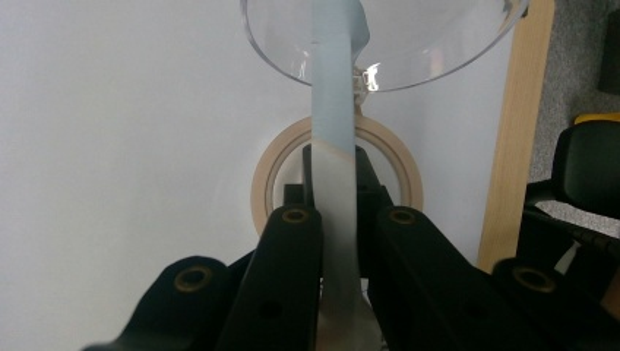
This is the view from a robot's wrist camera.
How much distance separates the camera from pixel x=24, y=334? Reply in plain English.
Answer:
Pixel x=24, y=334 lies at roughly 8 inches from the camera.
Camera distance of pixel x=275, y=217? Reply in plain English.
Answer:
The depth at pixel x=275, y=217 is 3 inches.
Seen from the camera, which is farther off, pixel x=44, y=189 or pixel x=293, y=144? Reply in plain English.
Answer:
As for pixel x=44, y=189 and pixel x=293, y=144, the farther away is pixel x=44, y=189.
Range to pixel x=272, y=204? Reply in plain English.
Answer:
The camera's distance to pixel x=272, y=204 comes out to 6 inches.
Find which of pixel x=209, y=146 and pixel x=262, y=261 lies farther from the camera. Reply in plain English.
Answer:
Ranking pixel x=209, y=146 and pixel x=262, y=261 by depth, the farther comes out as pixel x=209, y=146.
